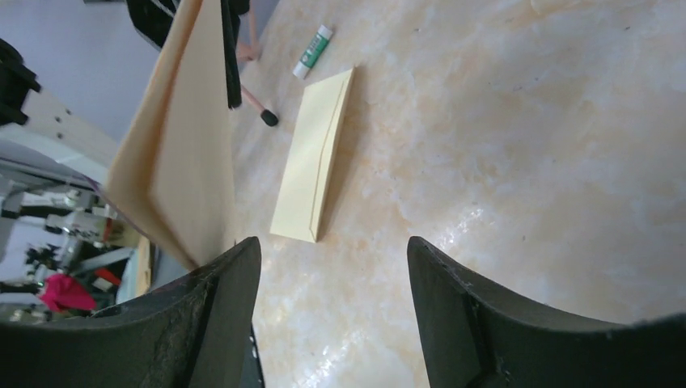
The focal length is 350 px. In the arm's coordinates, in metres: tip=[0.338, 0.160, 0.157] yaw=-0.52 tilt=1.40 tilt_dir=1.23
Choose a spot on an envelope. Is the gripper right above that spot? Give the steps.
Envelope: at (182, 173)
Going straight down, the gripper lands at: (488, 289)
Error right in the image ≈ 0.009 m (as if seen from straight overhead; perspective puts the point's pixel left of the landing spot)
Error up in the image ≈ 0.004 m
Image right, in the arm's axes = (cos(yaw), sin(yaw)) = (cos(-0.52), sin(-0.52)) = (0.868, -0.497)
Image up, in the arm's axes = (-sin(yaw), cos(yaw)) = (0.497, 0.868)
Move = error right × image right + error up × image up = 0.009 × (0.868, -0.497) + 0.004 × (0.497, 0.868) = (0.010, -0.001) m
Target = tip + move = (0.338, 0.160) + (0.010, -0.001) = (0.348, 0.159) m
Length of the move = √(0.010² + (-0.001)²) = 0.010 m
Lined up (within 0.02 m)? 0.010 < 0.02, so yes
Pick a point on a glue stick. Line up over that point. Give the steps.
Glue stick: at (320, 40)
Going straight down, the gripper lands at: (488, 289)
Error right in the image ≈ -0.167 m
Error up in the image ≈ 0.368 m
Image right, in the arm's axes = (cos(yaw), sin(yaw)) = (cos(-0.52), sin(-0.52)) = (0.868, -0.497)
Image up, in the arm's axes = (-sin(yaw), cos(yaw)) = (0.497, 0.868)
Move = error right × image right + error up × image up = -0.167 × (0.868, -0.497) + 0.368 × (0.497, 0.868) = (0.038, 0.402) m
Target = tip + move = (0.338, 0.160) + (0.038, 0.402) = (0.376, 0.562) m
Length of the move = √(0.038² + 0.402²) = 0.404 m
Lined up before moving (within 0.02 m)? 0.404 ≥ 0.02, so no
